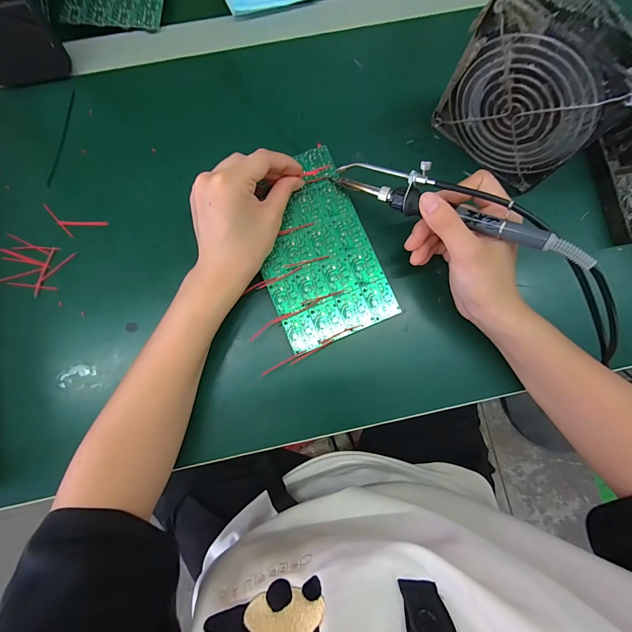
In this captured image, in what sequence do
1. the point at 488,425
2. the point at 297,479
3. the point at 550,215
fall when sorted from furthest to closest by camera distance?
the point at 488,425 > the point at 297,479 > the point at 550,215

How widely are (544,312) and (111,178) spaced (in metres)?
0.434

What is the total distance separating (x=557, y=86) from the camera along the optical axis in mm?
227

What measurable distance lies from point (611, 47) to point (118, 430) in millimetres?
422

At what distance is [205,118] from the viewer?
0.320 meters

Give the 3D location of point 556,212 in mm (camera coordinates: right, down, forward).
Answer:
(238, -103, 319)

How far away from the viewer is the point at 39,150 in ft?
1.024

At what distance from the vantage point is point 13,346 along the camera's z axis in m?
0.293

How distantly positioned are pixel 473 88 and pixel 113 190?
338mm

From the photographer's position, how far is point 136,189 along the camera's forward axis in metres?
0.313

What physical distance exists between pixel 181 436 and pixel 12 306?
0.200 metres

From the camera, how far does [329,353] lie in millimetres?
299

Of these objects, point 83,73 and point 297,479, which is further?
point 297,479

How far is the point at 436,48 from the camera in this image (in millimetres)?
326

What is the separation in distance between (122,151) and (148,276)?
13.0 centimetres

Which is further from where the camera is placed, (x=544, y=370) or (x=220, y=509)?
(x=220, y=509)

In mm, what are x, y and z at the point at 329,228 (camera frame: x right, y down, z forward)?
(12, -81, 296)

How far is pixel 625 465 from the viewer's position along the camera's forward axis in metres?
0.243

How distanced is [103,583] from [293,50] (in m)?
0.466

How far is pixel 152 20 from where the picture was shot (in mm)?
330

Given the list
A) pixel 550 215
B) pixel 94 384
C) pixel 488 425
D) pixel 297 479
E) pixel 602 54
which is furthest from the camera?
pixel 488 425

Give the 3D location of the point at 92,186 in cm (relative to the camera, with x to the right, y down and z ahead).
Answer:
(-21.6, -12.5, 31.1)

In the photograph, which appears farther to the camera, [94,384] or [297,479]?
[297,479]
